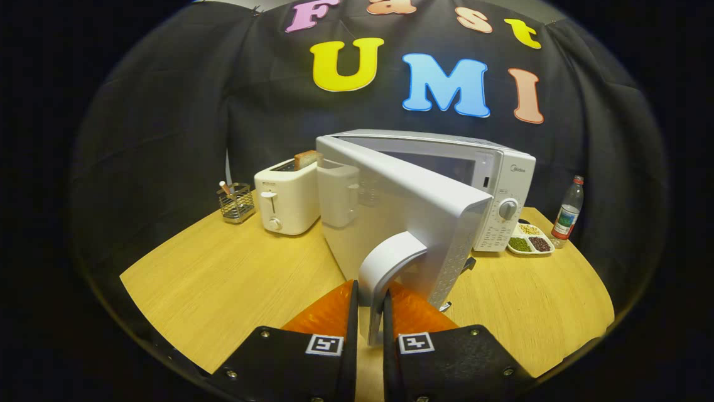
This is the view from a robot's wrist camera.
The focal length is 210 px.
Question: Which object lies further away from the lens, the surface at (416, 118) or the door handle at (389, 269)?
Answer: the surface at (416, 118)

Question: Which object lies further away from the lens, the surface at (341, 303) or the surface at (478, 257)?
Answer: the surface at (478, 257)

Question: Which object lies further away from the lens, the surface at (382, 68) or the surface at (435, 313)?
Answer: the surface at (382, 68)

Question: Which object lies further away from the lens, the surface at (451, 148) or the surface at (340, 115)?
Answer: the surface at (340, 115)

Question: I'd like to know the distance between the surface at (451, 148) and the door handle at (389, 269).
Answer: 28.5 cm

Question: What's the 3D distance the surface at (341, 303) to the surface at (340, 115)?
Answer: 79.7 cm

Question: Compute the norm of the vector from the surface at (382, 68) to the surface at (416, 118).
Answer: 27.5 cm

